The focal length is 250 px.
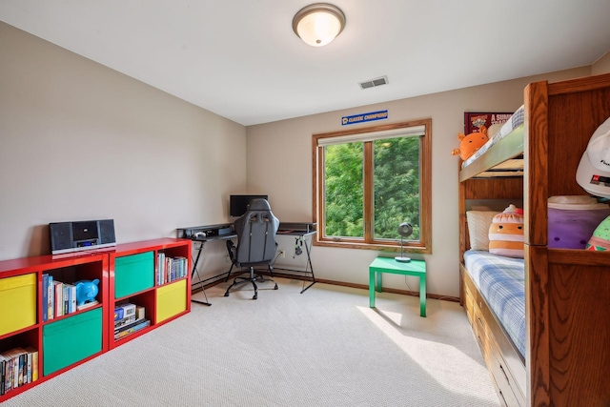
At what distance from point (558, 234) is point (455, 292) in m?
1.84

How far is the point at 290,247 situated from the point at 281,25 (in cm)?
288

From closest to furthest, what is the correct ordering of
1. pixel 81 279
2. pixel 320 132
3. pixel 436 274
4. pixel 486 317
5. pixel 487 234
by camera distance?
pixel 486 317 → pixel 81 279 → pixel 487 234 → pixel 436 274 → pixel 320 132

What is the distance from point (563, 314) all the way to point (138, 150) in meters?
3.35

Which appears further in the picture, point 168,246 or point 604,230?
point 168,246

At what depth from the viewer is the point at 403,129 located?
10.3 ft

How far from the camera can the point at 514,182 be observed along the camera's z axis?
2.61m

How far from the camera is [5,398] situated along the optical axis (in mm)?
1476

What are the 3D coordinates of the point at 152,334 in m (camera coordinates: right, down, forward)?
(-1.36, 1.17, 2.23)

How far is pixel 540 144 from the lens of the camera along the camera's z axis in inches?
38.3

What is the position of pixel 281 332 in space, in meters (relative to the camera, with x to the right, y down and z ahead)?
(-0.21, 1.16, 2.25)

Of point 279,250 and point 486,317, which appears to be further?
point 279,250

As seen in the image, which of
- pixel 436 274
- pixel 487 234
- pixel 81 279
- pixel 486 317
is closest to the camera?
pixel 486 317

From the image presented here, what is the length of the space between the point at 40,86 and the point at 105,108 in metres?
0.44

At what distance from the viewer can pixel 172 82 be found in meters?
2.68

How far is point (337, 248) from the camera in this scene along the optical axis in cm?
357

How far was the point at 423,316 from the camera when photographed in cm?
250

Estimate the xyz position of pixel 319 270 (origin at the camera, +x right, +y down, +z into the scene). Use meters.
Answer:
(0.22, 0.98, 3.67)

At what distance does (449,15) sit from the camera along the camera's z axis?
1.73 m

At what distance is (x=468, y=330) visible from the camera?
2240 millimetres

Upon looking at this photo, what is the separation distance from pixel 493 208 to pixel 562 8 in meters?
1.75

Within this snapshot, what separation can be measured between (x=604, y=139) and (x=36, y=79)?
3408mm
